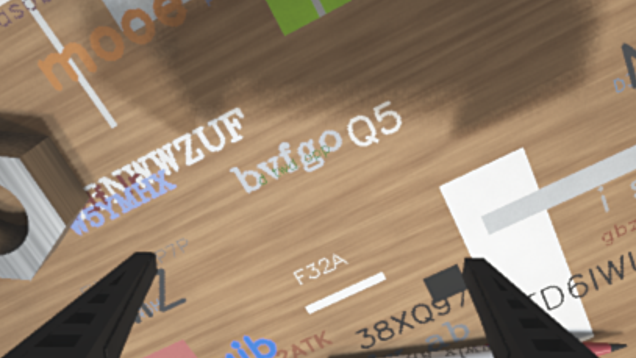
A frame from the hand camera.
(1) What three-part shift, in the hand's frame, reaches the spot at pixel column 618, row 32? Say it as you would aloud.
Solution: right by nine centimetres, up by four centimetres, forward by six centimetres
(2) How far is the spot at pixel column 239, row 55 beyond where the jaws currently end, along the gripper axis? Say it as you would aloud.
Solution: six centimetres
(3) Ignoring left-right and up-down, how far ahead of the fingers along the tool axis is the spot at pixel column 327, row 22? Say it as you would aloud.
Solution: six centimetres
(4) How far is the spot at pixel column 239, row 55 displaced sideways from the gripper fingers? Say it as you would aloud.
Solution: left by two centimetres
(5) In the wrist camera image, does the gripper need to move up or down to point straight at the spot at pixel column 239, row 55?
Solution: up
